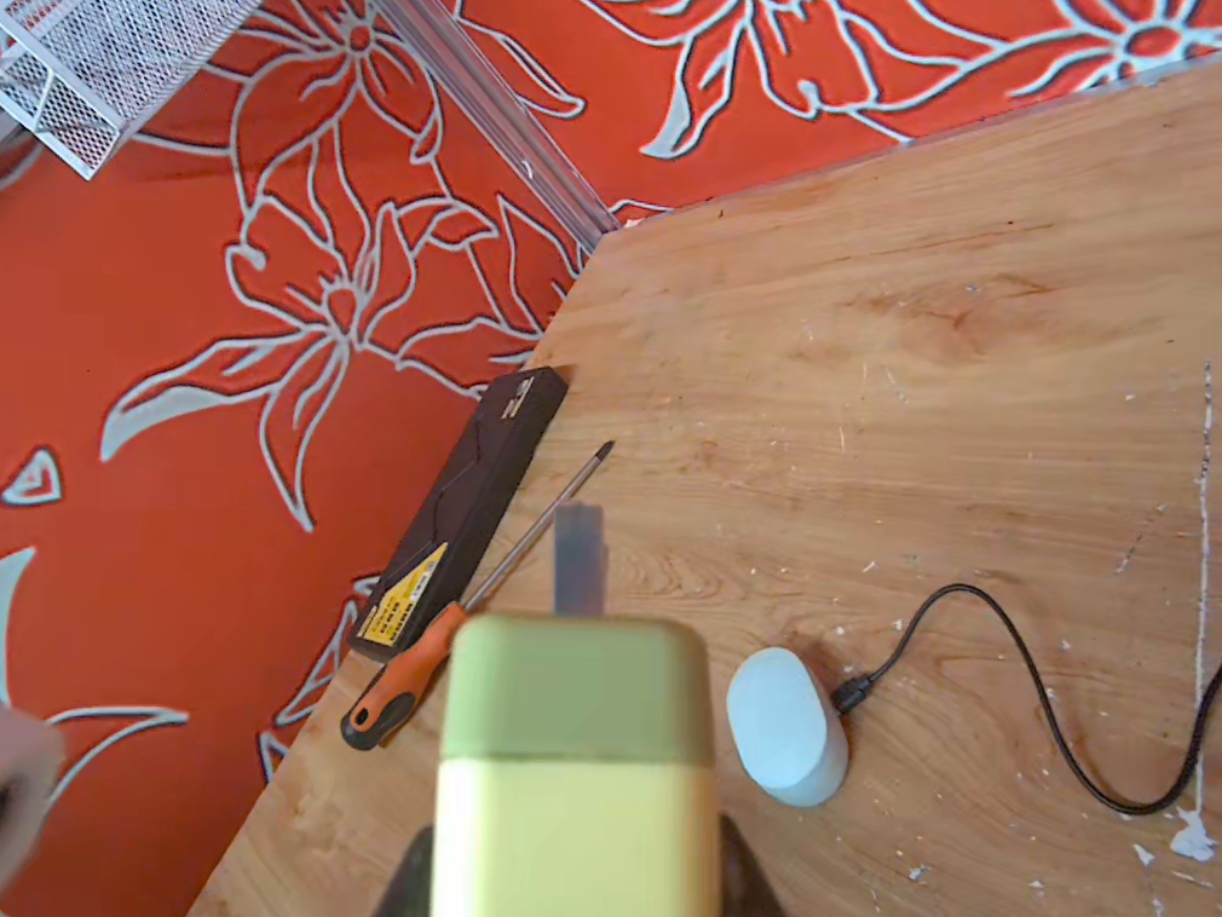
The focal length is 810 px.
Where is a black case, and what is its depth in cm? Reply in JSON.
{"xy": [461, 513], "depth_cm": 62.6}
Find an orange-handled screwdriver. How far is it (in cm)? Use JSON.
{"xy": [397, 688], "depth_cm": 54.5}
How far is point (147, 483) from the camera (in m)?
0.628
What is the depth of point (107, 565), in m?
0.611
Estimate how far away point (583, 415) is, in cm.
64.8
